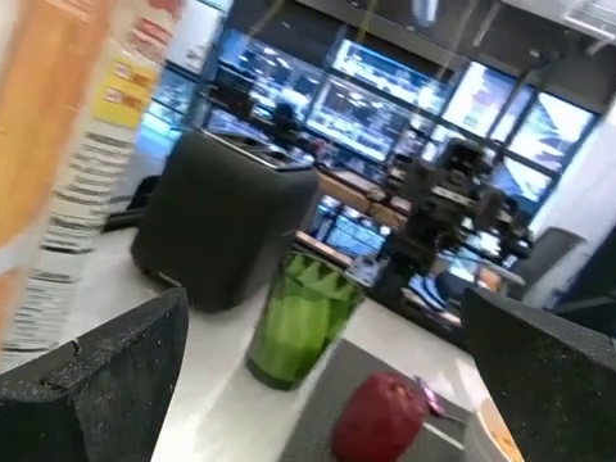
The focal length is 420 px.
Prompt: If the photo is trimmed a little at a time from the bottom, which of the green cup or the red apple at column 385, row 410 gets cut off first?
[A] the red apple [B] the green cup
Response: A

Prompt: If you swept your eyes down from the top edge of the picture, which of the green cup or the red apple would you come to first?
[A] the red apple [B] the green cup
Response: B

